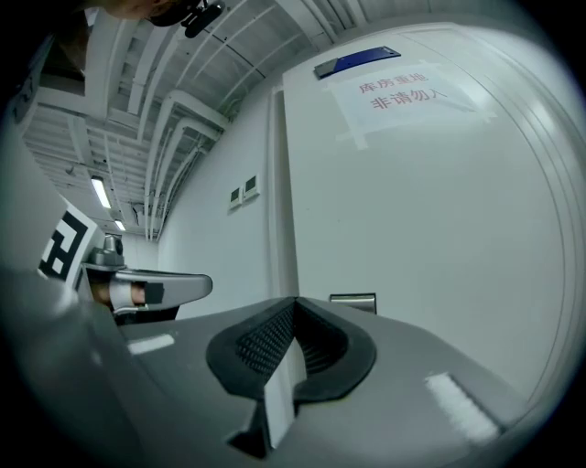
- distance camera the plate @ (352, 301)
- 17.8 centimeters
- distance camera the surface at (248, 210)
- 46.3 centimeters
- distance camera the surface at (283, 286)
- 31.5 centimeters
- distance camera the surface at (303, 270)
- 23.2 centimeters
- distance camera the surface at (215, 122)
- 73.8 centimeters
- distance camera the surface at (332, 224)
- 21.9 centimeters
